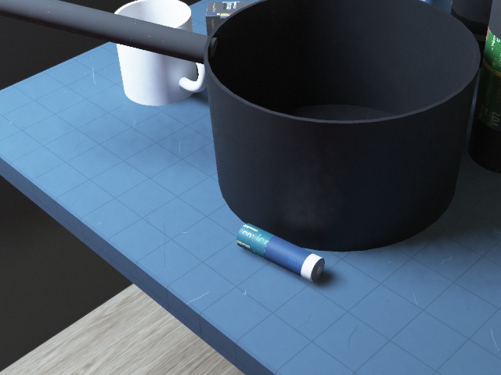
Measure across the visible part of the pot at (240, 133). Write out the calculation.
Real span: about 16.9 cm
Edges: (240, 9), (240, 218)
Apparent span = 218 - 9 = 209 px
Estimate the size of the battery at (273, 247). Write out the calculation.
Real span: about 6.8 cm
Edges: (239, 231), (322, 272)
Apparent span = sqrt((322 - 239)^2 + (272 - 231)^2) = 93 px
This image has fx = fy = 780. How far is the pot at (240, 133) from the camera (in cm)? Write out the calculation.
Distance = focal length * real span / apparent span = 780 * 16.9 / 209 = 63.1 cm
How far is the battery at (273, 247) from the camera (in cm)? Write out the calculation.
Distance = focal length * real span / apparent span = 780 * 6.8 / 93 = 57.0 cm
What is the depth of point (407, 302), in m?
0.52
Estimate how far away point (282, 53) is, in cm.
67.0
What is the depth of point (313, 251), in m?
0.57
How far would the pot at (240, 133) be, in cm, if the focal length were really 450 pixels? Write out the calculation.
Distance = focal length * real span / apparent span = 450 * 16.9 / 209 = 36.4 cm
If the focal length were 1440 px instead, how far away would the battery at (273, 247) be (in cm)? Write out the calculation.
Distance = focal length * real span / apparent span = 1440 * 6.8 / 93 = 105.3 cm
